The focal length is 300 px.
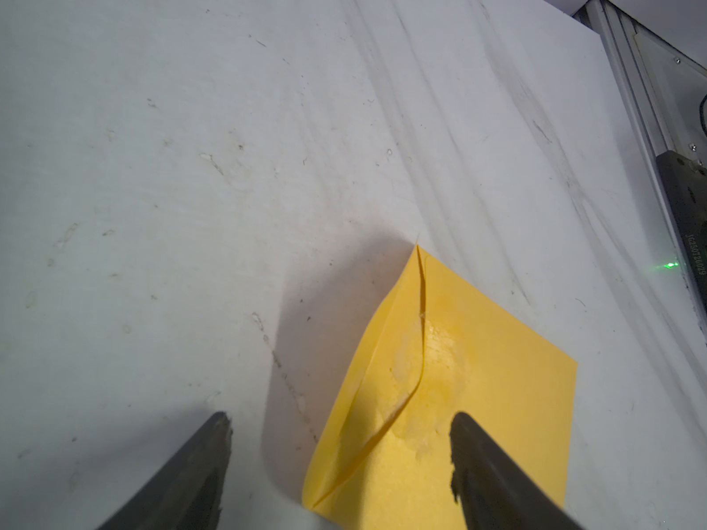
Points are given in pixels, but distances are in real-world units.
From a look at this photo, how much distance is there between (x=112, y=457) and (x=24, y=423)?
0.025 metres

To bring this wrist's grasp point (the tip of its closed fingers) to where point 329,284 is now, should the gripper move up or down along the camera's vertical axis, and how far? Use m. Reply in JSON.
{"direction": "up", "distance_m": 0.041}

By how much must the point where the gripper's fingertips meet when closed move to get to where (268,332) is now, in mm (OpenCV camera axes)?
(-29, -25, 16)

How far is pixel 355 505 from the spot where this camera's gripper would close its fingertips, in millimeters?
27

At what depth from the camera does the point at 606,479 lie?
0.506 ft

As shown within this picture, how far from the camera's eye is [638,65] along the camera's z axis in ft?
1.159

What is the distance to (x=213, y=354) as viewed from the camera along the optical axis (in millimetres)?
103

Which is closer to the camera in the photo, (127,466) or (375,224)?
(127,466)

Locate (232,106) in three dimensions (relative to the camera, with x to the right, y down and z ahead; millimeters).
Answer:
(-56, -68, 134)

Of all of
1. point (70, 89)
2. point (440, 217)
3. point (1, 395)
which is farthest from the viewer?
point (440, 217)

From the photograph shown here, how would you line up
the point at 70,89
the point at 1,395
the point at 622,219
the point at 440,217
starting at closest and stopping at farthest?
the point at 1,395, the point at 70,89, the point at 440,217, the point at 622,219

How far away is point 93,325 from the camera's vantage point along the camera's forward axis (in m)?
0.093

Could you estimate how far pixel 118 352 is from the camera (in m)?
0.093

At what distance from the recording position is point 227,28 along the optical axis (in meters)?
0.146

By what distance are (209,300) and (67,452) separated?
0.054m

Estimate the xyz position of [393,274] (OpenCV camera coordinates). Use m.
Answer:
(0.018, 0.004, 0.140)

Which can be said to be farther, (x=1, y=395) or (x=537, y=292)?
(x=537, y=292)

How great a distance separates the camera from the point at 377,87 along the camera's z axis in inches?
6.86

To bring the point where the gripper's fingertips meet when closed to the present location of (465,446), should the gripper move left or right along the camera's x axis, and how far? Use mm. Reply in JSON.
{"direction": "right", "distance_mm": 35}

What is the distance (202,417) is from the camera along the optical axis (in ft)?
0.319

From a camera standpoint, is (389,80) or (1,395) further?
(389,80)

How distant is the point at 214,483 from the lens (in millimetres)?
83

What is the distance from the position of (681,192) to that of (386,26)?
295 millimetres

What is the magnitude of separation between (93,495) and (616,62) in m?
0.513

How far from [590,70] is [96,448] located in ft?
1.437

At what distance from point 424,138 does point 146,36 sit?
14.4cm

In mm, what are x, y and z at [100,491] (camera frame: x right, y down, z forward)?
(-72, 61, 83)
